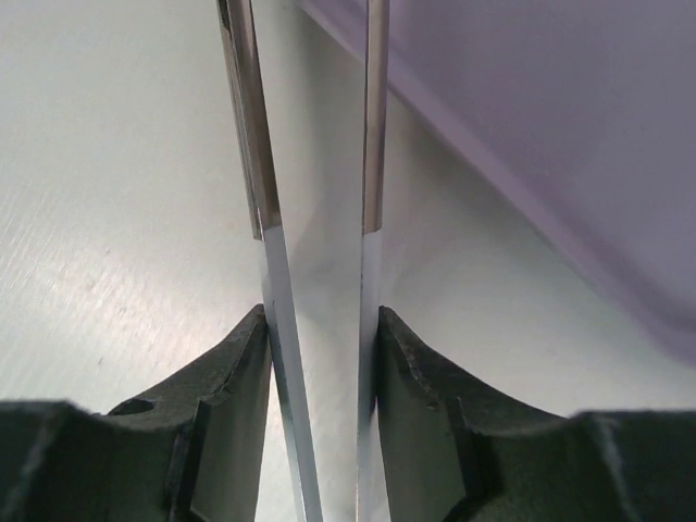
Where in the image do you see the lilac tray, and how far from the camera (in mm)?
(572, 131), 143 mm

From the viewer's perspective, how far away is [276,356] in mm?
138

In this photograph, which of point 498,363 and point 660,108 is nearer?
point 660,108

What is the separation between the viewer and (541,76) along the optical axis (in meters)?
0.139

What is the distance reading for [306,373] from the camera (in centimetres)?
16.6

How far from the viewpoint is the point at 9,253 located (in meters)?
0.154

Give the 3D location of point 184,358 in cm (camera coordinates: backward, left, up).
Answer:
(-16.5, 5.8, -3.5)

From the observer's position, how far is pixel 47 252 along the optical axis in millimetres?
154

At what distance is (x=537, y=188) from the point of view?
5.82 inches

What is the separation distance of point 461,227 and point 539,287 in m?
0.034

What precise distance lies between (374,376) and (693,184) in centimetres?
11.5

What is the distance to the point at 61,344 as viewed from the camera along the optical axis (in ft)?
0.534

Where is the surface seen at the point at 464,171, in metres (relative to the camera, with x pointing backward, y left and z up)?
(-0.147, -0.036, 0.028)

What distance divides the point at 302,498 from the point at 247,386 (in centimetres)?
9.9

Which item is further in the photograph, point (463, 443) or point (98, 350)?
point (98, 350)

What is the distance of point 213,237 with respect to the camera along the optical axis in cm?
15.3

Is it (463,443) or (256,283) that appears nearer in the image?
(463,443)
